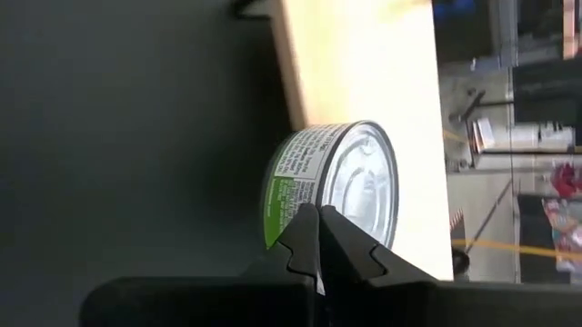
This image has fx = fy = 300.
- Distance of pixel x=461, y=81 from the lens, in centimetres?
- around 261 centimetres
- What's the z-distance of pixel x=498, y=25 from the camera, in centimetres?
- around 174 centimetres
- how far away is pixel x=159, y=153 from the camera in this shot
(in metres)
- around 0.16 metres
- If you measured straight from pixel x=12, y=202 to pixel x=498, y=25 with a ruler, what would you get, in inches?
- around 89 inches
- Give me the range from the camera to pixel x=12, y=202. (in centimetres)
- around 12 centimetres
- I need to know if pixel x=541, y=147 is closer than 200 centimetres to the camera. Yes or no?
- no
